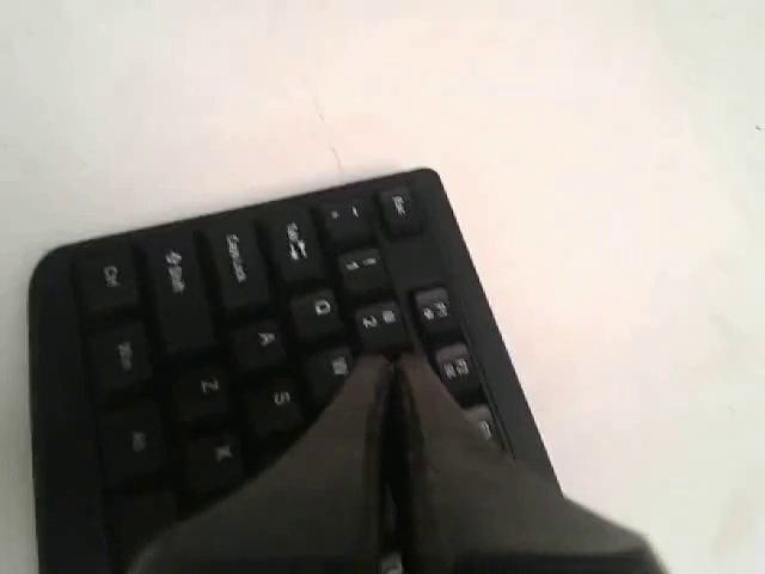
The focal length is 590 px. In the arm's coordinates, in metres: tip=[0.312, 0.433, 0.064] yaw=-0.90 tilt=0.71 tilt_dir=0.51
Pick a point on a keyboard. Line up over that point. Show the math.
Keyboard: at (193, 341)
Spot straight below the gripper: (348, 445)
Offset right in the image ≈ -0.050 m
Offset up in the image ≈ 0.028 m
Image right, in the arm's axes = (cos(yaw), sin(yaw)) = (cos(-0.90), sin(-0.90)) = (0.622, -0.783)
Image up, in the arm's axes = (-sin(yaw), cos(yaw)) = (0.783, 0.622)
Move = offset right · image right + offset up · image up = -0.050 · (0.622, -0.783) + 0.028 · (0.783, 0.622) = (-0.009, 0.057) m
Target = tip + move = (0.312, 0.433) + (-0.009, 0.057) = (0.303, 0.490) m
Distance to move = √((-0.009)² + 0.057²) = 0.058 m
Already lined up (within 0.02 m)? 0.058 ≥ 0.02, so no
